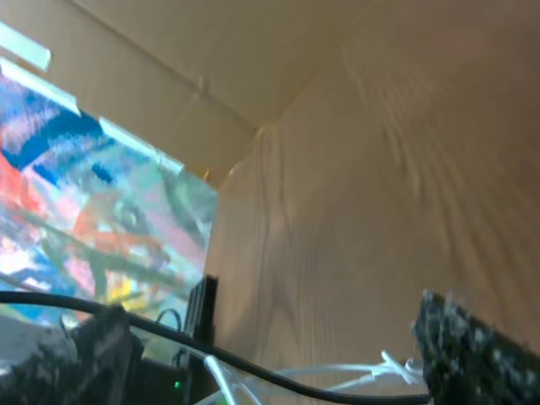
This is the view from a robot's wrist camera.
Prompt: Compare the depth of pixel <104, 260> and pixel <512, 248>; which is closer to the camera?
Response: That's pixel <512, 248>.

Prompt: how far apart pixel <504, 69> and pixel <131, 186>
In mm, please. No need to be exact.
Response: It comes to 890 mm.

Prompt: depth of pixel <142, 223>
In mm, please. No need to be exact.
Response: 1076 mm, roughly.

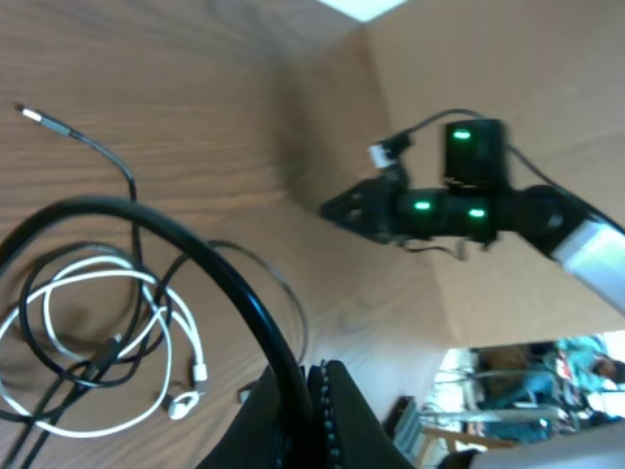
Prompt: Compare the depth of pixel <556, 21> and pixel <190, 127>; which is closer to the camera?
Response: That's pixel <190, 127>.

Prompt: how far apart pixel <284, 412> and pixel <556, 194>
In mm, please. No need to be exact.
Response: It comes to 409 mm.

Prompt: depth of pixel <556, 194>
In mm, please. No need to be exact.
Response: 400 mm, roughly.

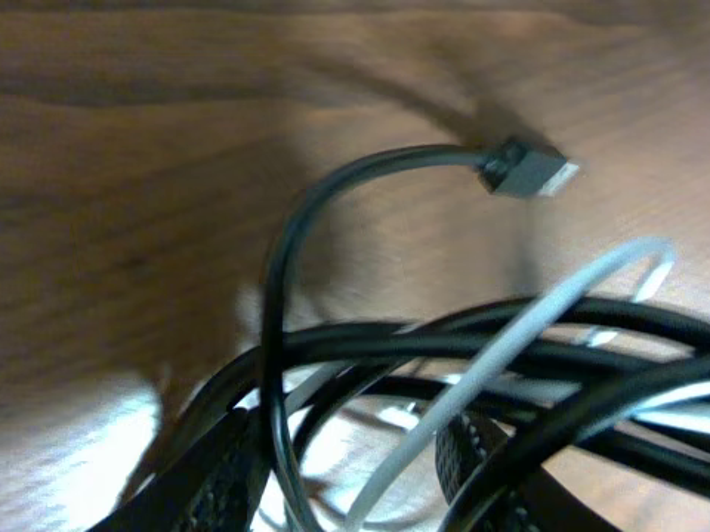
Prompt: Compare the depth of pixel <468, 172> and pixel <45, 249>; which is closer to the camera?
Response: That's pixel <45, 249>.

Prompt: how far apart pixel <468, 172> and pixel <45, 249>
In mm, please. No need to be exact.
Response: It comes to 101 mm.

Prompt: depth of pixel <707, 308>
In mm, please. No need to be exact.
Response: 196 mm, roughly.

